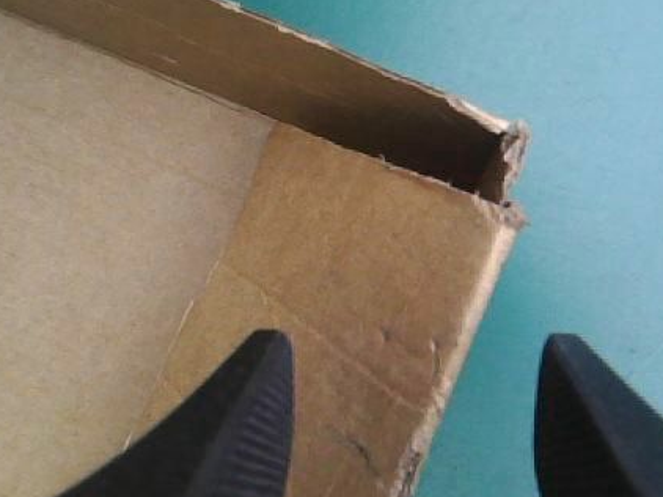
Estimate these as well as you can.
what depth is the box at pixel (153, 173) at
That's 10.5 inches.
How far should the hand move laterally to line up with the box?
3.5 inches to the left.
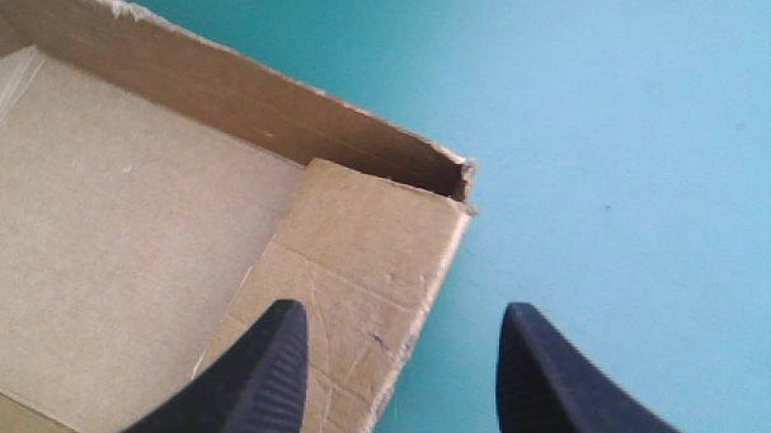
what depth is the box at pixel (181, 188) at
That's 13.2 inches.
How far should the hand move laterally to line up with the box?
4.6 inches to the left.
